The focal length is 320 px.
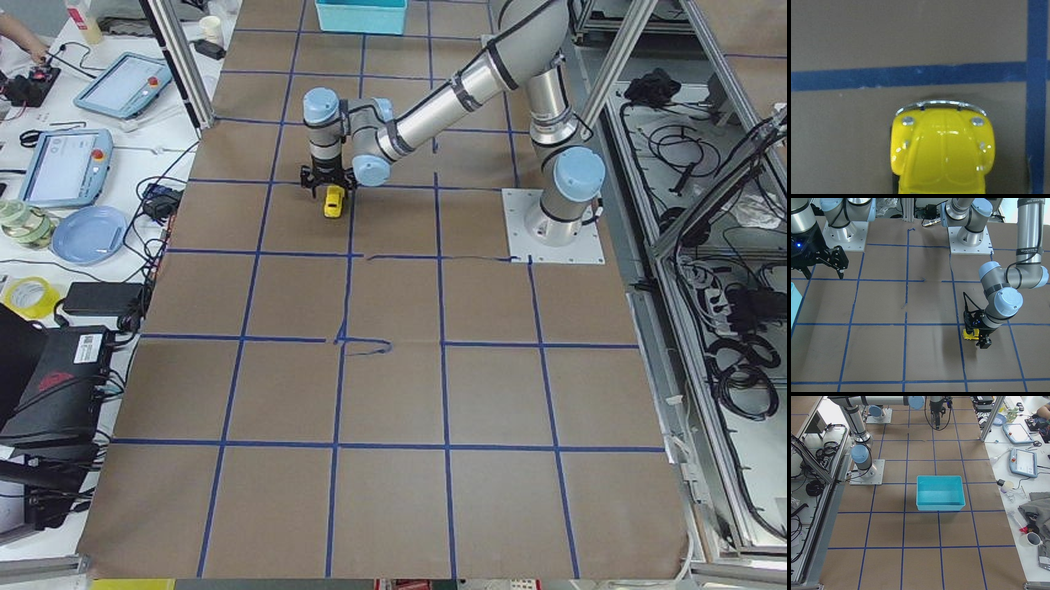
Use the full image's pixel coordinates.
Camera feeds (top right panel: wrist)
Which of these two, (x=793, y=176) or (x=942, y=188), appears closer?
(x=942, y=188)

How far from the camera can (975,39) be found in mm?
166

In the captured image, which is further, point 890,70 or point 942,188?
point 890,70

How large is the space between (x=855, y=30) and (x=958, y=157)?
8.0cm

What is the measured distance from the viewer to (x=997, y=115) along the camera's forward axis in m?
0.17

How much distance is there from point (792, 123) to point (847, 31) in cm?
5.6

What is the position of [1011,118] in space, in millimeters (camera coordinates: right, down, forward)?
(47, 12, 170)

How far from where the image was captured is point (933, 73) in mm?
166

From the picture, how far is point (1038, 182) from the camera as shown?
0.572 ft

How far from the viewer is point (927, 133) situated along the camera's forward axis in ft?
0.47

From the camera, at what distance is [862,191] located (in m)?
0.17

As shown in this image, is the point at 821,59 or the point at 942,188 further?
the point at 821,59

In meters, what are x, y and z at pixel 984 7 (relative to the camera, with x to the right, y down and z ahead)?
(0.031, -0.044, 0.165)

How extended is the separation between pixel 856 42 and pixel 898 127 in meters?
0.05

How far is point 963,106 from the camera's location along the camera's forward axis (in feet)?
0.55

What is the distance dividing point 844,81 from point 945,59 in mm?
53

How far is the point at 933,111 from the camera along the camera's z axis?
152 mm
